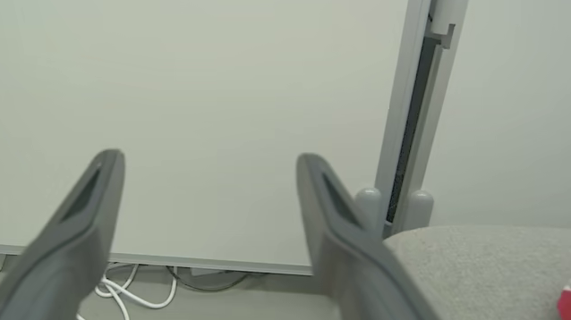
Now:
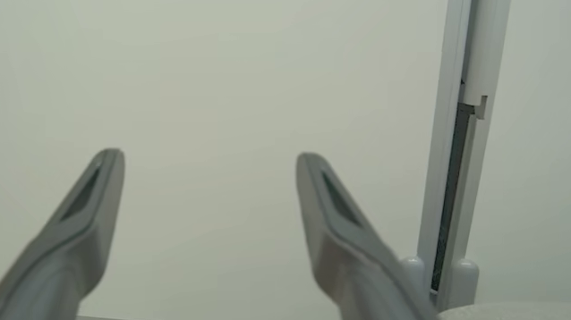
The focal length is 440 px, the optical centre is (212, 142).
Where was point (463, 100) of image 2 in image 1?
[429, 31]
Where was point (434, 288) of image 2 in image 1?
[390, 217]
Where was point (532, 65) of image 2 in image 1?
out of view
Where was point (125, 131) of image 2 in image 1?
[79, 55]
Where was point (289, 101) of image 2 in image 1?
[253, 25]
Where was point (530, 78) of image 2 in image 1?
[499, 6]
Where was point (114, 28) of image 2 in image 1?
out of view
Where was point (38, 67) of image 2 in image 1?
out of view
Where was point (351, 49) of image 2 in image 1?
out of view
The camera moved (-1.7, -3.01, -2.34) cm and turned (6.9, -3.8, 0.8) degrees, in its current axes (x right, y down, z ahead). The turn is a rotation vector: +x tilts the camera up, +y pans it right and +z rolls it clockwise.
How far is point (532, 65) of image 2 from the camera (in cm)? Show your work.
Same point in image 1: out of view, so can't triangulate
Depth ≈ 58.3 cm
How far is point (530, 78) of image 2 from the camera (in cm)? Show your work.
Same point in image 1: (499, 6)
Lens distortion: too large to triangulate
Depth ≈ 58.8 cm
